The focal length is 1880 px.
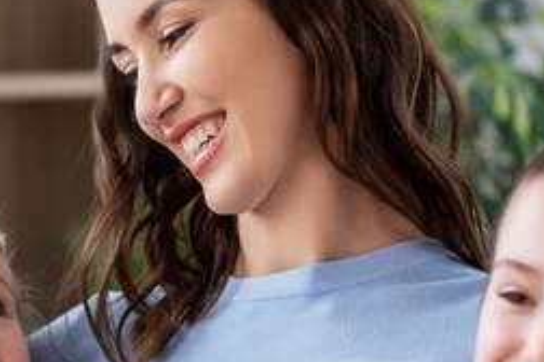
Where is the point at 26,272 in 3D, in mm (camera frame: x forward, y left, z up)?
(3297, 431, -161)

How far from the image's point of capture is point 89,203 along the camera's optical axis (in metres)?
3.42

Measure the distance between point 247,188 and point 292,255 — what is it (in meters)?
0.09

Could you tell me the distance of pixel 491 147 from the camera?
2.94 meters

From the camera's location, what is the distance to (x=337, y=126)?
1.61m

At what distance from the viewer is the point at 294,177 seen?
1.62 metres

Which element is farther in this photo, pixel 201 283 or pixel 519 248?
pixel 201 283

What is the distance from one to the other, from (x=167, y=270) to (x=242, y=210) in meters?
0.13

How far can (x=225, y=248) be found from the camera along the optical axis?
5.55 ft

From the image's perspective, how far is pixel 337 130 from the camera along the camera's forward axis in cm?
161

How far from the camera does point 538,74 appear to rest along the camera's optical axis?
3.04m

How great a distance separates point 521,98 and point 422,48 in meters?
0.92

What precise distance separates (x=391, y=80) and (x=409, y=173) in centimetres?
8

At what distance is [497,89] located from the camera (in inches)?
101

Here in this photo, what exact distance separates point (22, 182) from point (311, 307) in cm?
182

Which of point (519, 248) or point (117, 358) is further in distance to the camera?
point (117, 358)

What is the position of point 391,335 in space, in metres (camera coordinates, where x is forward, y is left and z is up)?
(1.51, -0.10, -0.12)

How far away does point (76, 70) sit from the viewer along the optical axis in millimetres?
3351

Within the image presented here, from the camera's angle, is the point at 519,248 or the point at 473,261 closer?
the point at 519,248

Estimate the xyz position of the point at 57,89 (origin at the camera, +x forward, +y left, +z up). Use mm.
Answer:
(3093, 353, 151)

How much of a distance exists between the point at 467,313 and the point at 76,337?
0.38 m
